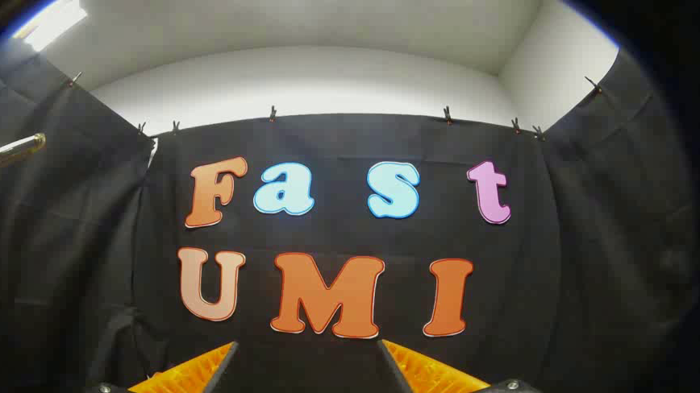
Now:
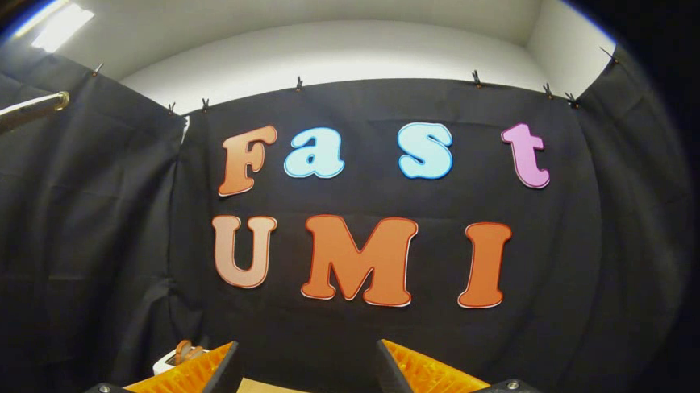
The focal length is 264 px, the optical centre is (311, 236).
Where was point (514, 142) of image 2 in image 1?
[479, 180]
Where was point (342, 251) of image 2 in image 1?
[311, 288]
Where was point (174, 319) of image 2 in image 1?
[140, 348]
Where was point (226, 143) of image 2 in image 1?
[194, 172]
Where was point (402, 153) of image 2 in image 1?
[370, 192]
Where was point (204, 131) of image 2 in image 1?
[172, 156]
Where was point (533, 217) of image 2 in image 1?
[494, 252]
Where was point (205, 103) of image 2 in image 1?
[175, 126]
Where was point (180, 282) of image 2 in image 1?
[144, 311]
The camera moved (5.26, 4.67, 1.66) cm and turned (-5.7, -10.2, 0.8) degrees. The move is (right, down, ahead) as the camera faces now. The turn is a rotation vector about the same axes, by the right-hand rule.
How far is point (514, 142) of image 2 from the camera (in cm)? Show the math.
In image 1: (479, 180)
Lens distortion: too large to triangulate
Estimated depth ≈ 59.9 cm
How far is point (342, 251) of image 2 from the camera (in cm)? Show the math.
In image 1: (311, 288)
Lens distortion: too large to triangulate
Estimated depth ≈ 79.4 cm
